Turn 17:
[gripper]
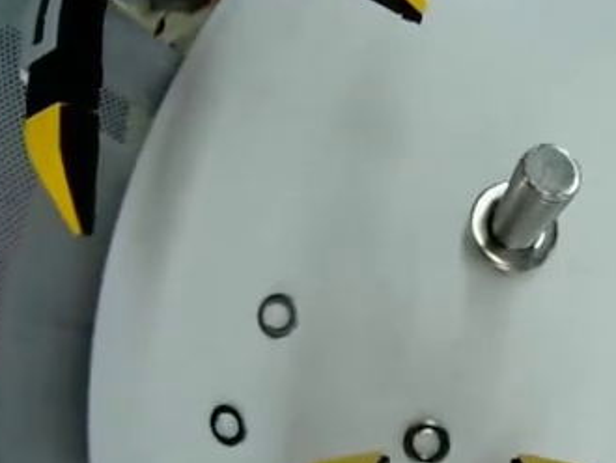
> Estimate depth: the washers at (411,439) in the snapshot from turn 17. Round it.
Approx. 5 in.
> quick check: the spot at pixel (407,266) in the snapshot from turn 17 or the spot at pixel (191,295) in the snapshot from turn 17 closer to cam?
The spot at pixel (407,266) in the snapshot from turn 17.
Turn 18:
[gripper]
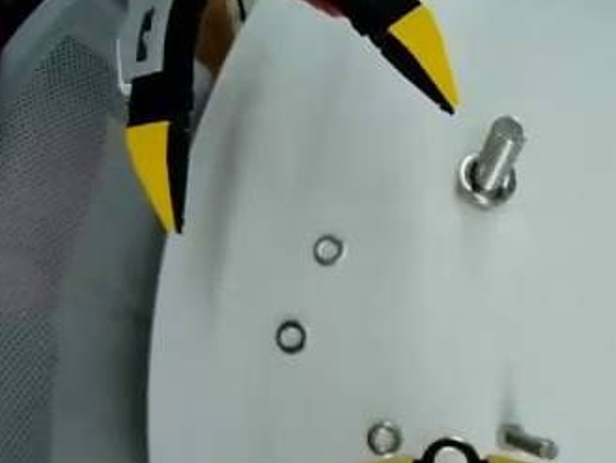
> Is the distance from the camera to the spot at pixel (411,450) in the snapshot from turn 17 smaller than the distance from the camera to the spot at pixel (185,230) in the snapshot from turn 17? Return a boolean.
True
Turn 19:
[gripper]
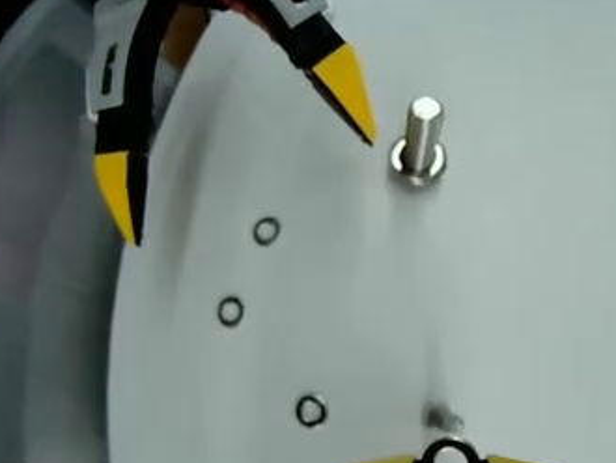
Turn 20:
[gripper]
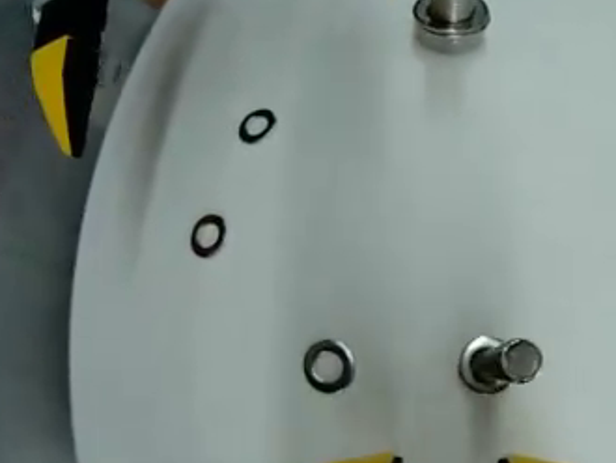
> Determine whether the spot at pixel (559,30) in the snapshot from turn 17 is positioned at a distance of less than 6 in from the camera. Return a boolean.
False
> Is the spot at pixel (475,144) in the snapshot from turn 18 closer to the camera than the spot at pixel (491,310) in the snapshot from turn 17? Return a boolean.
False
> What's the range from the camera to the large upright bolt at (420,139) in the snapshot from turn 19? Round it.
Approx. 8 in.
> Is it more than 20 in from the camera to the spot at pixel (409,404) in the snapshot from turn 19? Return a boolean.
False
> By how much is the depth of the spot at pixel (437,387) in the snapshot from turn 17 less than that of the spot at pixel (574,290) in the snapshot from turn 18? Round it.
2 in.
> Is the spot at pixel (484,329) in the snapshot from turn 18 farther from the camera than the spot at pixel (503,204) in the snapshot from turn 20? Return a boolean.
True
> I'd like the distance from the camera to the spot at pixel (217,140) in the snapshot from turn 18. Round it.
Approx. 11 in.
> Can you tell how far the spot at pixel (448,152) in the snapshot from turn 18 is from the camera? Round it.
Approx. 10 in.
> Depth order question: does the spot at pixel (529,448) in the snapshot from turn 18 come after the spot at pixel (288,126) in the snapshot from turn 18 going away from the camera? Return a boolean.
False
